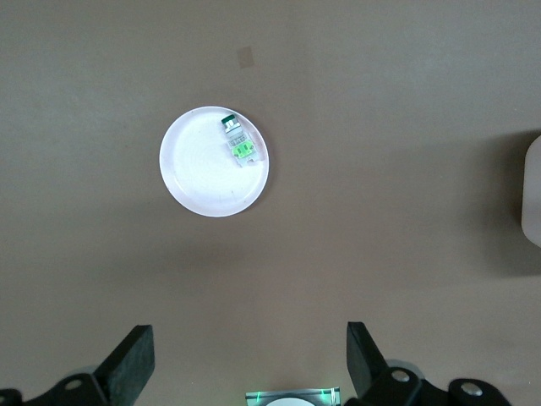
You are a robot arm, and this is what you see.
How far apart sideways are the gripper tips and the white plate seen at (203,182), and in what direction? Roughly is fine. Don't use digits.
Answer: left one hundred twelve millimetres
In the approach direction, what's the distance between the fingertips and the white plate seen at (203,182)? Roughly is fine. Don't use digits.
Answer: four hundred fifteen millimetres
